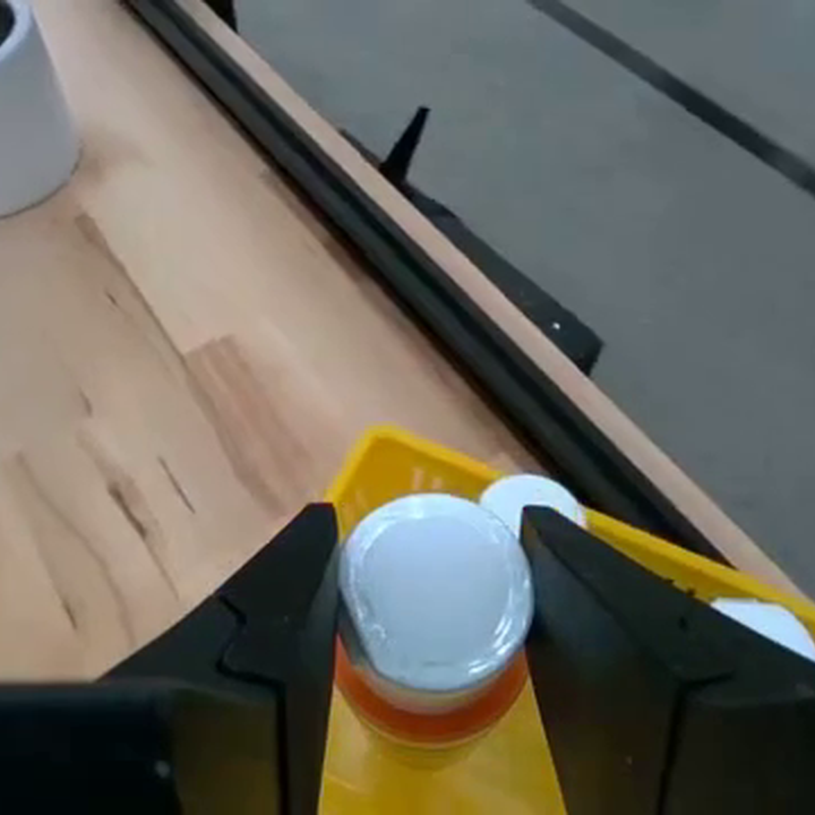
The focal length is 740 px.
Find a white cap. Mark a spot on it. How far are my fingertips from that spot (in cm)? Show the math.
Where the fingertips would meet: pixel (431, 538), depth ≈ 10.9 cm
White cap: pixel (433, 562), depth ≈ 9.4 cm
Ahead = object depth − fingertip depth = 9.4 − 10.9 = -1.5 cm
Right of the fingertips ≈ -0.1 cm
Down from the fingertips ≈ 0.1 cm
Distance = √(ahead² + right² + down²) = √((-1.5)² + (-0.1)² + 0.1²) = 1.5 cm
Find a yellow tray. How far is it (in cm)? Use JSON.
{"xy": [499, 779], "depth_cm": 23.7}
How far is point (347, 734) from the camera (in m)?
0.244
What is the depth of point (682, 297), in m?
1.441
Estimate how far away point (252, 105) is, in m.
0.402
